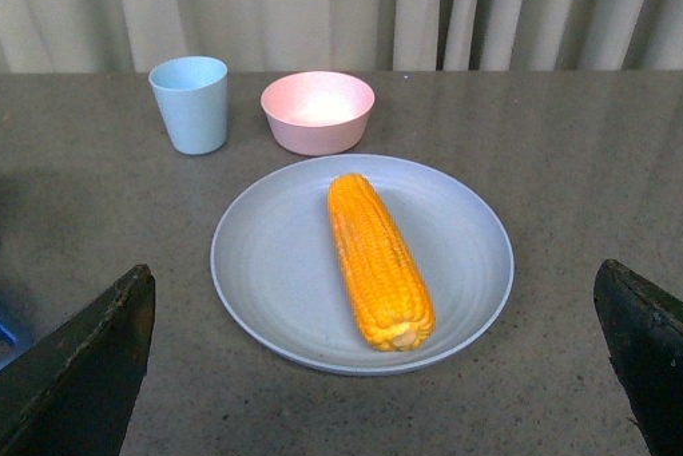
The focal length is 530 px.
Q1. How much farther forward along the approach axis is the corn than the fingertips in centimeters? Return JSON.
A1. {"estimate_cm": 16.7}

Q2. Do we move right or left to line up with the corn? Return JSON.
A2. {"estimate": "right"}

Q3. how about the corn, up or down from the tool axis in the gripper cam? Return JSON.
A3. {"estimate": "down"}

